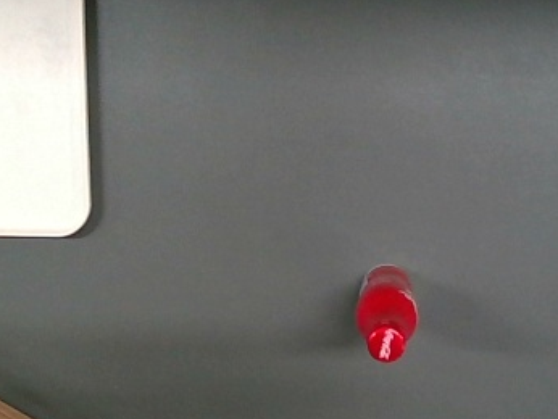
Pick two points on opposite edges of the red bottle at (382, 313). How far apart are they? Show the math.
True size ≈ 5.1 cm
Edges: (355, 313), (418, 313)
Size in the image = 418 - 355 = 63 px
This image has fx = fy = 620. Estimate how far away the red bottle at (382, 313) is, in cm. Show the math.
Depth = focal length * true size / size in the image = 620 * 5.1 / 63 = 50.2 cm
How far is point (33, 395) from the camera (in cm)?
66.1
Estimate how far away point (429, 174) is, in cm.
61.7
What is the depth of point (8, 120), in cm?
62.9
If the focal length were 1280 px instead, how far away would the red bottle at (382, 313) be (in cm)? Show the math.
Depth = focal length * true size / size in the image = 1280 * 5.1 / 63 = 103.6 cm
